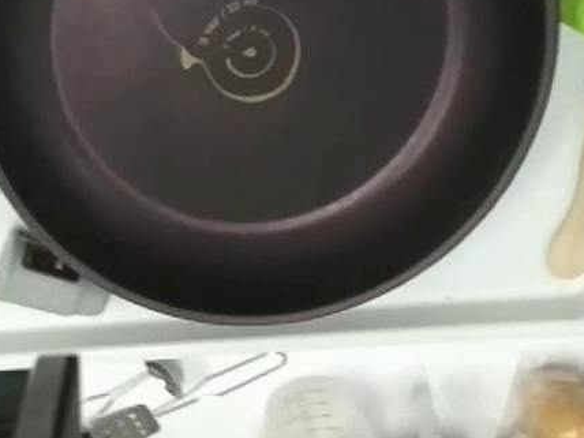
Input: What's the distance from my viewpoint to the point at (100, 326)? Answer in cm. Leave out the unit.
Output: 65.4
Input: the depth at the point at (253, 148)? Answer in cm. Leave out the unit.
Output: 61.2
Input: How much distance separates the camera from the point at (532, 197)? Answer in cm. Leave out the unit.
Output: 64.8
Input: Camera-to-point at (281, 336) range? Answer in cm. Leave out the unit.
Output: 66.6
Input: From the camera, how far is the point at (107, 73)? Answer in cm. Leave out the unit.
Output: 57.9
Input: In this picture, how far from the camera is the point at (463, 3)? Answer in cm. Leave out the unit.
Output: 57.6
